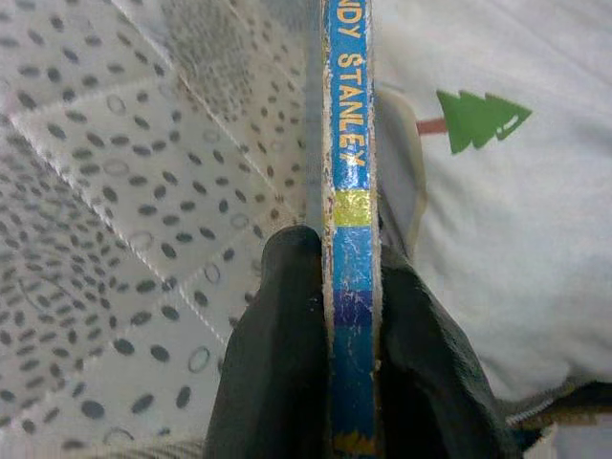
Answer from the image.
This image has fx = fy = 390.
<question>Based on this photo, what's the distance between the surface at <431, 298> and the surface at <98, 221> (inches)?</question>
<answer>approximately 6.0 inches</answer>
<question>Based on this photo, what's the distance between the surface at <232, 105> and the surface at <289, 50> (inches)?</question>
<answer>approximately 3.9 inches</answer>
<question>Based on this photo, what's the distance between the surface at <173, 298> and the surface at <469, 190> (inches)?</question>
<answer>approximately 6.4 inches</answer>
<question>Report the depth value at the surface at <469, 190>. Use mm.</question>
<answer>approximately 213 millimetres</answer>
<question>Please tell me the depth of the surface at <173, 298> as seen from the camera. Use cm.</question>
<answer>approximately 17.4 centimetres</answer>
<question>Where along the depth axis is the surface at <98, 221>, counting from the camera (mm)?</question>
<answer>approximately 170 millimetres</answer>
